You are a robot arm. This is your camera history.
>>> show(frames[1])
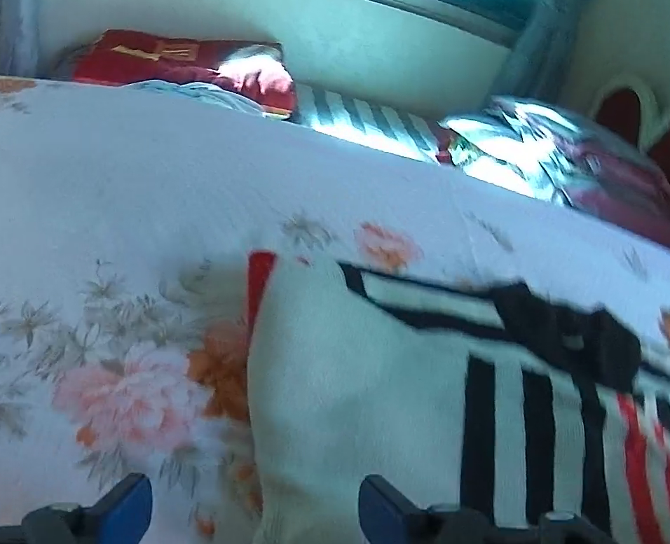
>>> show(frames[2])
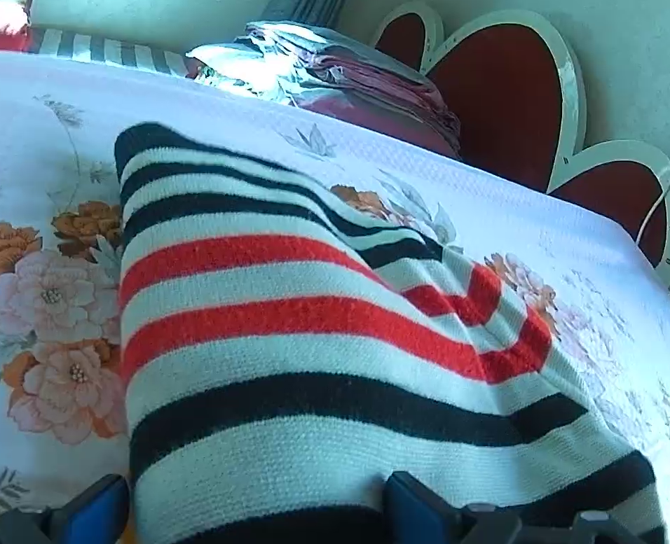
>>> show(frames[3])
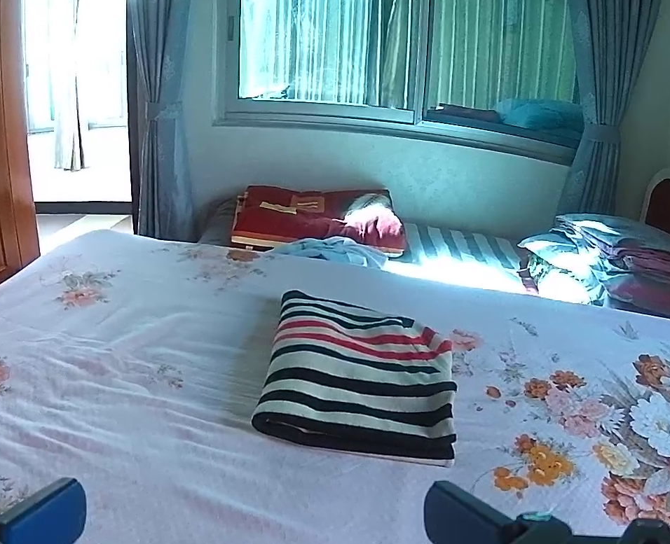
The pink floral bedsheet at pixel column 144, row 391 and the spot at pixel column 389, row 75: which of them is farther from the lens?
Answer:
spot at pixel column 389, row 75
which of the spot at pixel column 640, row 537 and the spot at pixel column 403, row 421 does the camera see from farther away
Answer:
spot at pixel column 403, row 421
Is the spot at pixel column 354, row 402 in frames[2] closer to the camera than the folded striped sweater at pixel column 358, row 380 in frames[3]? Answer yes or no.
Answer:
yes
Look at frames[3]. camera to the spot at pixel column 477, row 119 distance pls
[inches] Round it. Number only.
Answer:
91
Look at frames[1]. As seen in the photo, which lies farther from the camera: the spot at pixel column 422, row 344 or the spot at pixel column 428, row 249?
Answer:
spot at pixel column 428, row 249
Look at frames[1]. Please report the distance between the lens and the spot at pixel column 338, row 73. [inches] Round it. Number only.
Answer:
72
